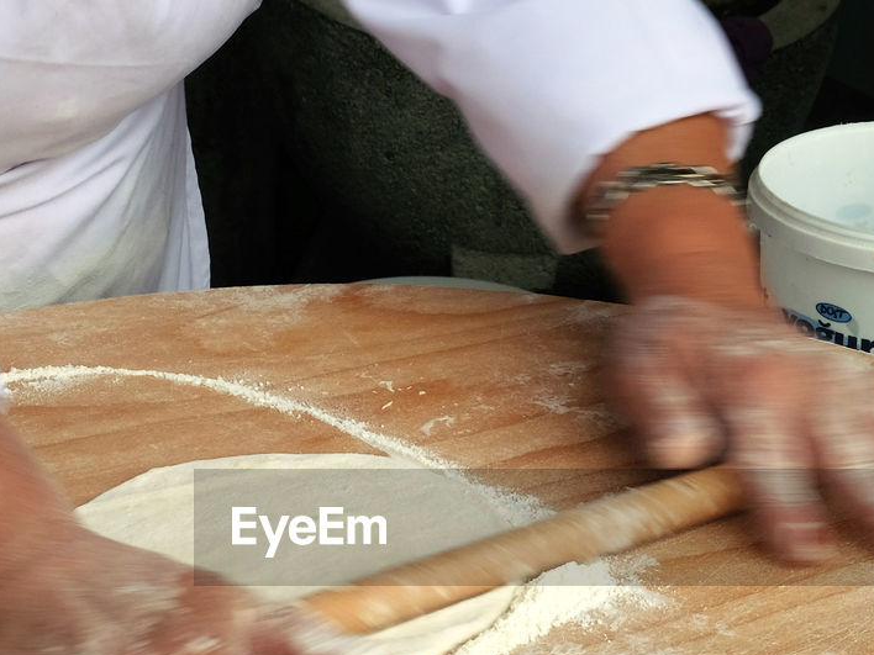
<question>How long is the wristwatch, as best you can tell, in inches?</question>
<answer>2.7</answer>
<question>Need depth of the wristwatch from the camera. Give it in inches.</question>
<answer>41.1</answer>
